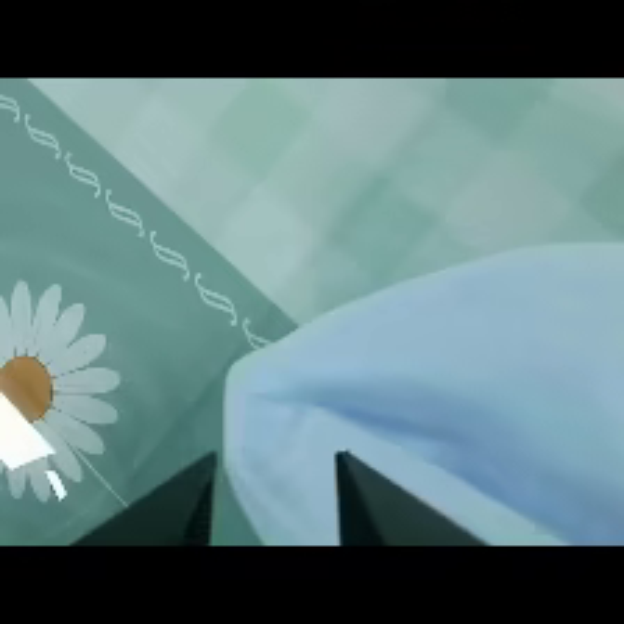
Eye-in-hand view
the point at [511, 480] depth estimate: 26.7cm
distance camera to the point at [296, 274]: 30.8cm
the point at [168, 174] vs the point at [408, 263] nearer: the point at [408, 263]
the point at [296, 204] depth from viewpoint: 30.9cm
